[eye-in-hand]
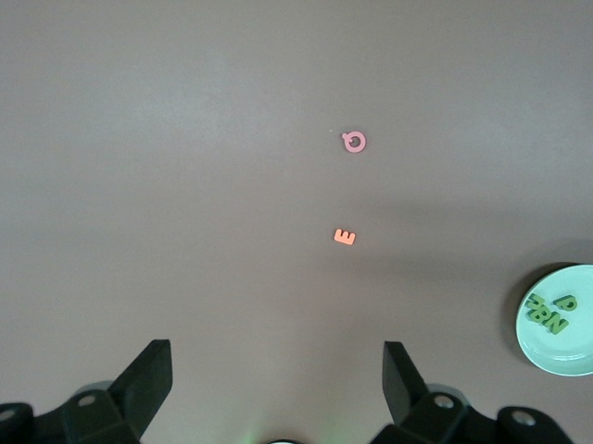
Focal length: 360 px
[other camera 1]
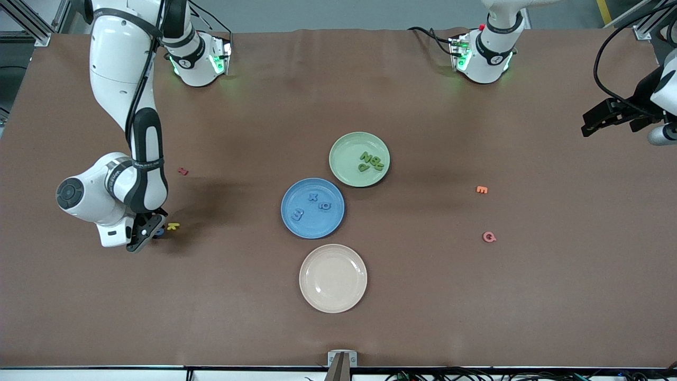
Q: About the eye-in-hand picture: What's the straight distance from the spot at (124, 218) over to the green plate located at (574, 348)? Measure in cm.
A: ~81.4 cm
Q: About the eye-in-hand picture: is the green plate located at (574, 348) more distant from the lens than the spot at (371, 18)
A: Yes
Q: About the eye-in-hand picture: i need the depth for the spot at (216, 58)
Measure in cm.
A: ~56.2 cm
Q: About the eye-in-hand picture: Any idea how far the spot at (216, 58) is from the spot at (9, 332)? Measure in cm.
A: ~64.0 cm
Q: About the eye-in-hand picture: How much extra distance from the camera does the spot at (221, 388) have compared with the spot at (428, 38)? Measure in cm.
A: ~13.8 cm
